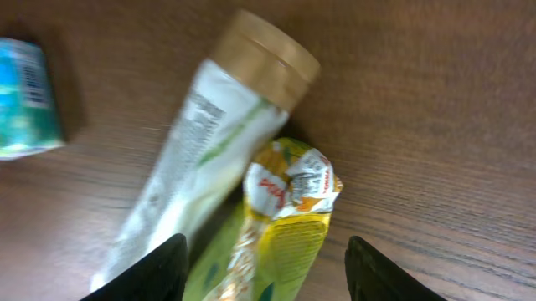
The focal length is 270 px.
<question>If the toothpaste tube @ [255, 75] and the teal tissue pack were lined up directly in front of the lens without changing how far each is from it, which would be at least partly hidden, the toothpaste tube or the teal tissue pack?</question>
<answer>The teal tissue pack.</answer>
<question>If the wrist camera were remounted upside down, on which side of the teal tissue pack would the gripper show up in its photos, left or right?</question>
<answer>Left.</answer>
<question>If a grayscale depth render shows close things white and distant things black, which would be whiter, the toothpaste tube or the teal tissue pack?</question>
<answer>The toothpaste tube.</answer>
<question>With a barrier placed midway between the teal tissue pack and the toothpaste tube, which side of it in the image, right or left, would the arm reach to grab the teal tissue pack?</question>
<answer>Left.</answer>
